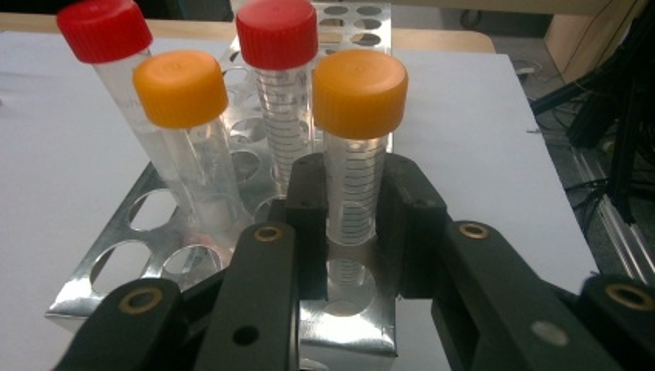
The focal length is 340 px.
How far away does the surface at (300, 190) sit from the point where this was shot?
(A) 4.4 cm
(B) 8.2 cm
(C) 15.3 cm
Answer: (B)
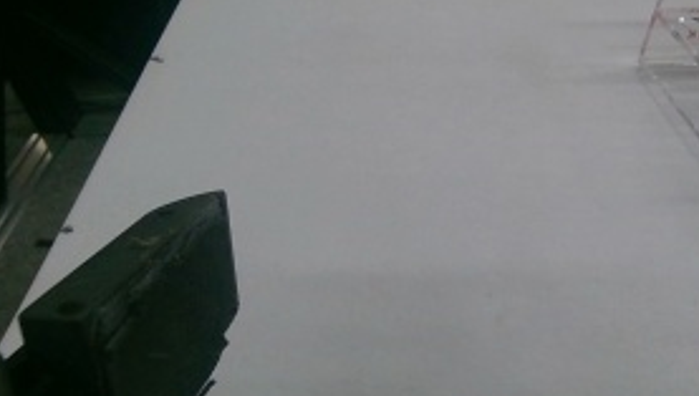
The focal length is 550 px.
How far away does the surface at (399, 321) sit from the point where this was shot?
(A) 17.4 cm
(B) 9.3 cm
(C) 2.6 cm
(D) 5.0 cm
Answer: (A)
